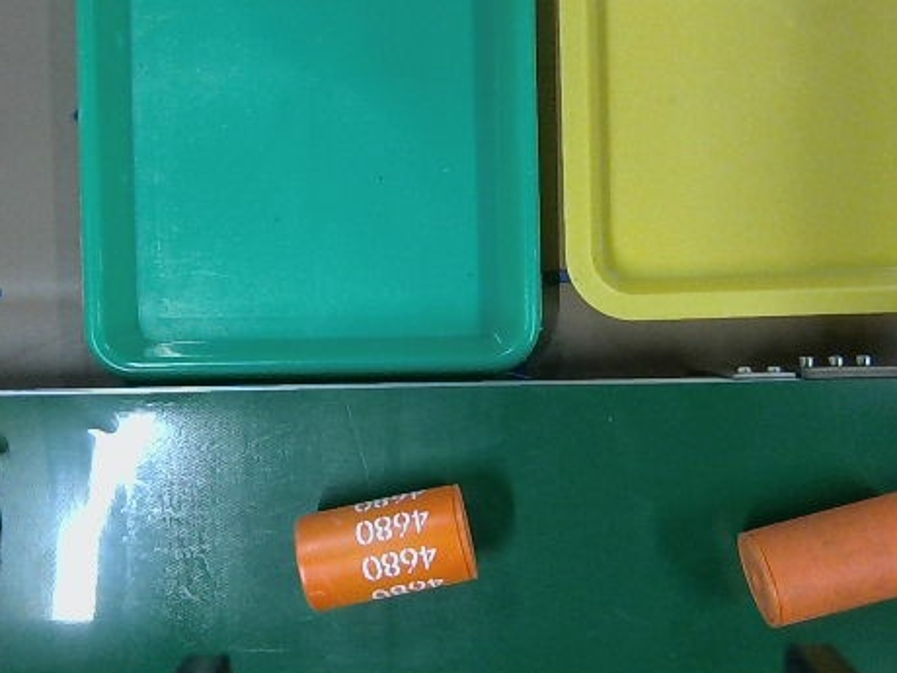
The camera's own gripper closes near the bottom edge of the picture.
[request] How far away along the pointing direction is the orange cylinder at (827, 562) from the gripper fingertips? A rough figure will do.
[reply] Roughly 10 inches ahead of the tips.
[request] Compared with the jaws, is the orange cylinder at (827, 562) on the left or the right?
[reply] It's right for the orange cylinder at (827, 562).
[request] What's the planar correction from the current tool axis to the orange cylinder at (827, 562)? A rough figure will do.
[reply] Move the gripper 7 inches right and 3 inches down.
